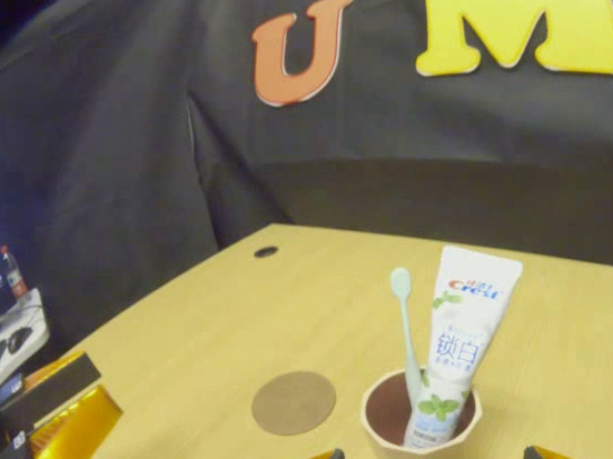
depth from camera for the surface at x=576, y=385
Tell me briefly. About 23.2 cm from the camera.
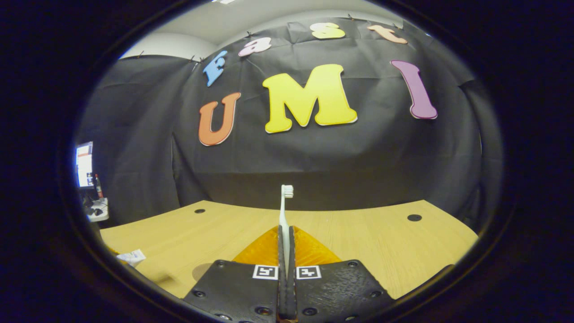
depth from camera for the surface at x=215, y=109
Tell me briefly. About 70.8 cm from the camera.
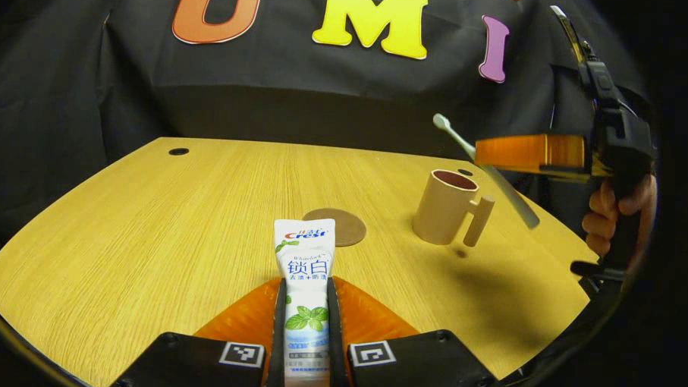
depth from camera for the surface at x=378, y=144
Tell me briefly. About 73.4 cm from the camera.
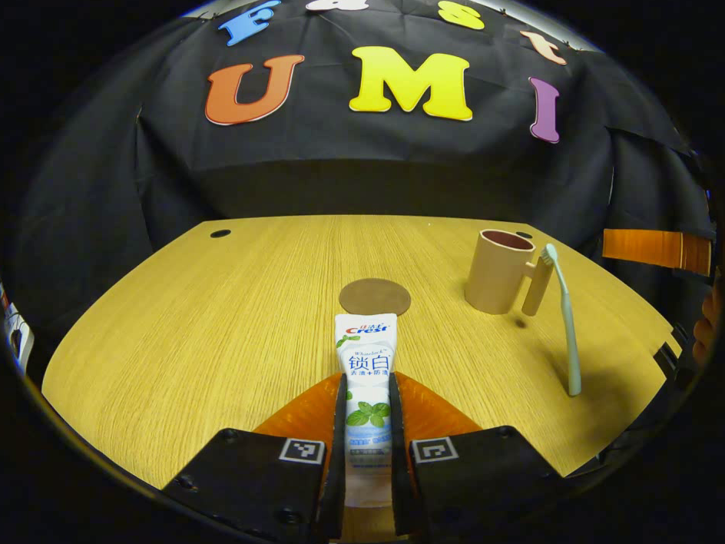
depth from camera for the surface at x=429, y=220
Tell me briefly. About 64.5 cm from the camera.
